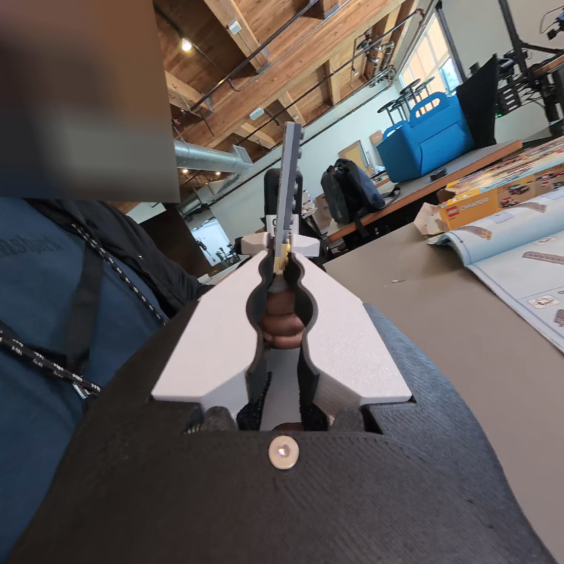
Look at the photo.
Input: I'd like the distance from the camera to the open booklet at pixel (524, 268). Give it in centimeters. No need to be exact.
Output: 25 centimeters
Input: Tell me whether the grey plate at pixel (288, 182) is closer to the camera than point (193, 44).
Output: yes
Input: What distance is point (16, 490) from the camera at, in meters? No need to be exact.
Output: 0.14 meters
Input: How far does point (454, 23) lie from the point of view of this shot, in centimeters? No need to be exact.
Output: 370 centimeters
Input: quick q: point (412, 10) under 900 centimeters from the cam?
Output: yes
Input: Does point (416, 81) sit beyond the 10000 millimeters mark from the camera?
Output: no
